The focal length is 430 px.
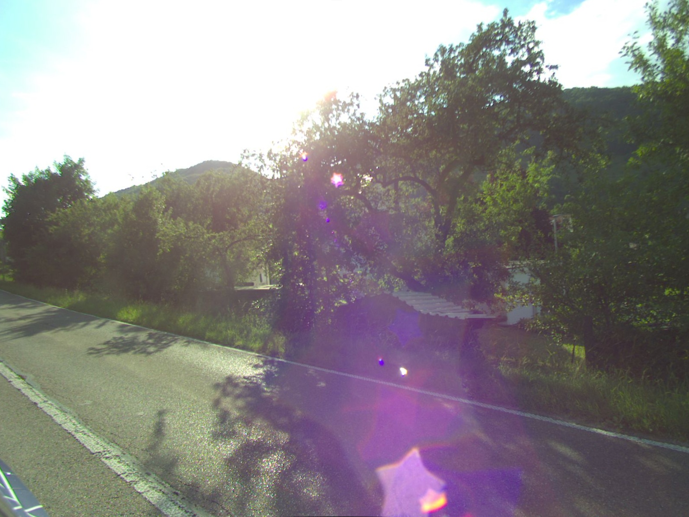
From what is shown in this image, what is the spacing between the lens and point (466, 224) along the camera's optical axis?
39.2 ft

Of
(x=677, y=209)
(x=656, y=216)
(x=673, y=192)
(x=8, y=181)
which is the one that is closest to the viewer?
(x=677, y=209)

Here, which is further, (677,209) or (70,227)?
(70,227)

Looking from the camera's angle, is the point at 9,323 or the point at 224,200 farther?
the point at 224,200

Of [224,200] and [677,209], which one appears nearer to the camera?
[677,209]

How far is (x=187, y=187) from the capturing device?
24.0m

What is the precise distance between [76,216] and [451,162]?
22405mm

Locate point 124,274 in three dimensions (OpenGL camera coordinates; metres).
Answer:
(-8.72, -0.62, -16.91)

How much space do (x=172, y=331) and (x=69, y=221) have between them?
19.9 m

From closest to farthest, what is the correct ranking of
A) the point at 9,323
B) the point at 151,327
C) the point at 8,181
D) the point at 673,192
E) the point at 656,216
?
1. the point at 673,192
2. the point at 656,216
3. the point at 151,327
4. the point at 9,323
5. the point at 8,181

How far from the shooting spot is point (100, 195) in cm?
3169

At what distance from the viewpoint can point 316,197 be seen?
9.20 metres

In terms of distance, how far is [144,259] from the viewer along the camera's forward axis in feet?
56.1

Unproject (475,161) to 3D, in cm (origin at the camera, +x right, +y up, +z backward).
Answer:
(306, 221, -1009)

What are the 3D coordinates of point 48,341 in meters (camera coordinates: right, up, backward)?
(-5.72, -1.55, -8.24)

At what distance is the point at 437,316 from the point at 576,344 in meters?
6.98

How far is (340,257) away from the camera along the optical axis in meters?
9.41

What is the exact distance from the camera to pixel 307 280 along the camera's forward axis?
34.4 ft

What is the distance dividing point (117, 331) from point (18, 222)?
77.1 feet

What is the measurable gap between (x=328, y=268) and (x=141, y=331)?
471 centimetres

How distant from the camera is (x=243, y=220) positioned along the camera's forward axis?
78.2 ft

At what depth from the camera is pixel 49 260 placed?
24646 millimetres

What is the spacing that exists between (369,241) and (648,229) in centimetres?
468
